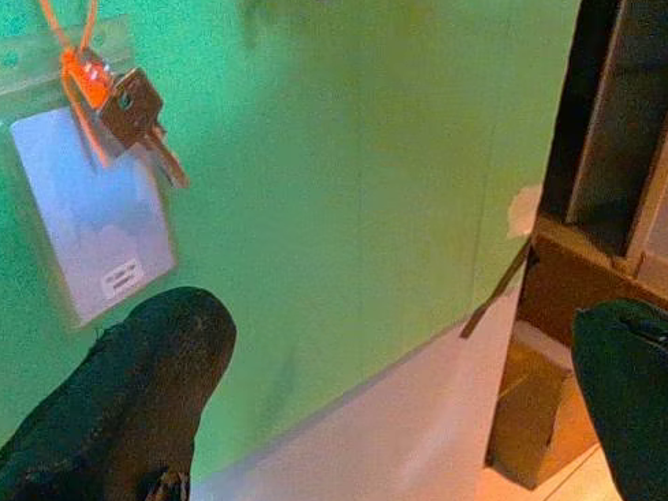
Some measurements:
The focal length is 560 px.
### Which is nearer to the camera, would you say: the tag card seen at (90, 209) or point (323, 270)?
tag card seen at (90, 209)

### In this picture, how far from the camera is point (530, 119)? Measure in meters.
0.415

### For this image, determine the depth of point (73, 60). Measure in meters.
0.202

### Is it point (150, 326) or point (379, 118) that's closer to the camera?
point (150, 326)

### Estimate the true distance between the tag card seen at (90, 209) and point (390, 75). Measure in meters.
0.168

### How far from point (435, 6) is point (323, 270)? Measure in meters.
0.159

